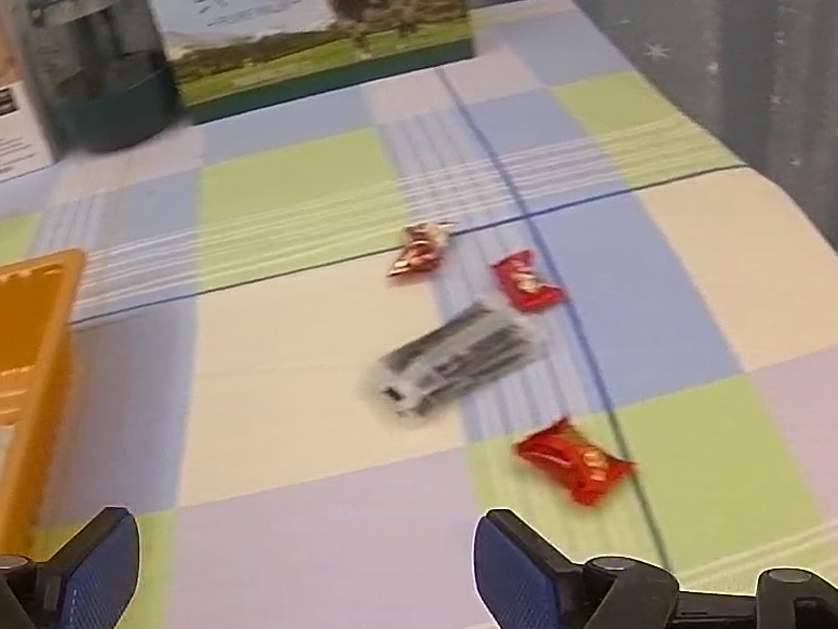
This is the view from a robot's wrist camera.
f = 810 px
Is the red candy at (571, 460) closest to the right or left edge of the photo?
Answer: right
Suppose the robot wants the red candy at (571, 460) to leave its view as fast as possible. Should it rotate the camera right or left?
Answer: left
